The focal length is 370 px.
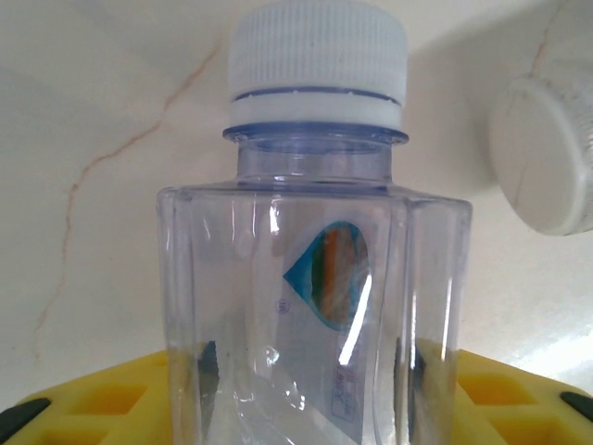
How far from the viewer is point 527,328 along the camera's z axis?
11.3 cm

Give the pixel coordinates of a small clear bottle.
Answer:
(315, 306)

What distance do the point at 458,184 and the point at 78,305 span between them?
0.136 m

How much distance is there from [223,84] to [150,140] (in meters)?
0.031

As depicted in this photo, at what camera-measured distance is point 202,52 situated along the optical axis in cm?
12.1

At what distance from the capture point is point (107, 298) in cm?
12.7

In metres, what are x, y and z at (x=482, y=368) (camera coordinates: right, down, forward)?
(0.037, 0.029, 0.072)

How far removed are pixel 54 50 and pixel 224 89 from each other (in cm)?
6.3

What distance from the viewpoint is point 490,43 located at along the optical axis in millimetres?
111

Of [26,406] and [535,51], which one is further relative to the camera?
[535,51]

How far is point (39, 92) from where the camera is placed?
12.7 cm

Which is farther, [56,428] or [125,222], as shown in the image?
[125,222]

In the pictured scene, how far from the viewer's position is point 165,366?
3.00 inches

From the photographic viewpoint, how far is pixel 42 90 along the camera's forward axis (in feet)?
0.417

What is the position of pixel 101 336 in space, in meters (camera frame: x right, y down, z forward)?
(-0.069, 0.040, 0.128)

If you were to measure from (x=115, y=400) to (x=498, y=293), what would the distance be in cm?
10.8

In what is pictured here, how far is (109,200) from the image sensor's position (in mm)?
126
